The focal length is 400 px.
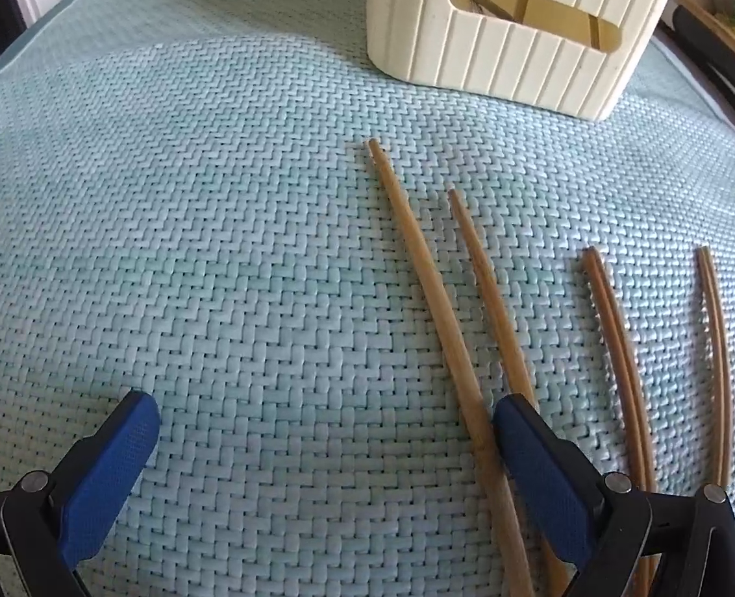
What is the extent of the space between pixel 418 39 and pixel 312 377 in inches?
6.41

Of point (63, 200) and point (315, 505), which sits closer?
point (315, 505)

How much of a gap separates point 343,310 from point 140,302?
0.227 ft

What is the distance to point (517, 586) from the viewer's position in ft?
0.290

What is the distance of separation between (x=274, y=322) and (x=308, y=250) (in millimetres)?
29

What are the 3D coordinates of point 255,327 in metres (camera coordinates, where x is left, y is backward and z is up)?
(0.035, -0.122, -0.009)

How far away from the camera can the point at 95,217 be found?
134 mm

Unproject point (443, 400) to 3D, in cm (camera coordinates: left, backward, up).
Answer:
(-2.4, -11.8, -3.1)

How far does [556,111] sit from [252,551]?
25.5 centimetres

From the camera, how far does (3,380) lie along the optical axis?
0.323 feet

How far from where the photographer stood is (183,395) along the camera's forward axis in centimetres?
10.9

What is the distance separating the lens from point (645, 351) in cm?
13.4

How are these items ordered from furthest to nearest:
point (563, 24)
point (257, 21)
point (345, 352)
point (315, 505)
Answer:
point (257, 21)
point (563, 24)
point (345, 352)
point (315, 505)

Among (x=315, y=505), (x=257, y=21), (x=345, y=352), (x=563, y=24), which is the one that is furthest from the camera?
(x=257, y=21)

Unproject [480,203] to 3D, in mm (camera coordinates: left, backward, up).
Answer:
(-46, -154, 38)

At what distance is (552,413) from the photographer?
0.385 ft

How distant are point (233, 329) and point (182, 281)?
27 millimetres

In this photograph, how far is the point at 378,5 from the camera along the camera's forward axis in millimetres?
167

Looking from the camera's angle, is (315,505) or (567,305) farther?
(567,305)

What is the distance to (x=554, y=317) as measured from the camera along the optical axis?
13.4 centimetres

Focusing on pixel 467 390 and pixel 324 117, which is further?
pixel 324 117

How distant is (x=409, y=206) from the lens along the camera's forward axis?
15.1 centimetres

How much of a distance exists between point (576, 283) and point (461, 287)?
0.168ft
